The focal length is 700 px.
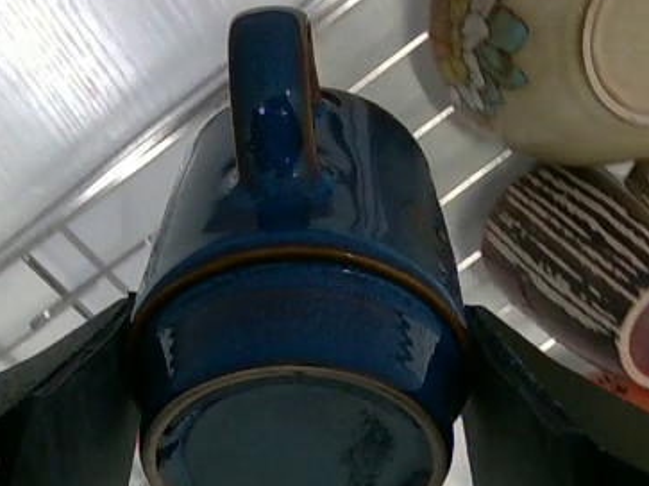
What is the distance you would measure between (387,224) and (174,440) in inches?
1.96

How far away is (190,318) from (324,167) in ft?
0.123

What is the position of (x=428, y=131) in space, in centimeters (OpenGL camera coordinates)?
(4.4, 4.8, -29.8)

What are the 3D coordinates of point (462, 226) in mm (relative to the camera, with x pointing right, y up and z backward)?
(62, 8, -317)

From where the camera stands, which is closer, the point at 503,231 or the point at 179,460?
the point at 179,460

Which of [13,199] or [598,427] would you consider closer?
[598,427]

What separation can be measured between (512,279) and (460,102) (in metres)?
0.069

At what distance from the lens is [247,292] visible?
107mm

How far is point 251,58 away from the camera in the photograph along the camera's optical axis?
122 mm

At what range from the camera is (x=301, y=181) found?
0.120m

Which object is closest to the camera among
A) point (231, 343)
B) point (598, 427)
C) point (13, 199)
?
point (598, 427)

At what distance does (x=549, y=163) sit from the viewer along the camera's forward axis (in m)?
0.263

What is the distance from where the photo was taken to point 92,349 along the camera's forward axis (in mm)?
114

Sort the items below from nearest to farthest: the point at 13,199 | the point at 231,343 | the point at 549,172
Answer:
the point at 231,343
the point at 549,172
the point at 13,199

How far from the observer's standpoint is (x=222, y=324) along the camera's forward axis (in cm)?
10.6

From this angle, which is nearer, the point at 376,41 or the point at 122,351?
the point at 122,351

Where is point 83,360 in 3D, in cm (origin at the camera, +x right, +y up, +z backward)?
(-3.7, -1.8, -10.9)

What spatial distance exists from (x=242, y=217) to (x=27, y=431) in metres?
0.046

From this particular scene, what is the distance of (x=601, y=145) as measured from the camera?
0.740ft

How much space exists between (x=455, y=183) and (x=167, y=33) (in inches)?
5.36

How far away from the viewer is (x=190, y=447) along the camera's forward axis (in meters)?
0.113

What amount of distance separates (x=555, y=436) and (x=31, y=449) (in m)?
0.064

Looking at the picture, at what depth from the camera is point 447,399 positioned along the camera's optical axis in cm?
11.5
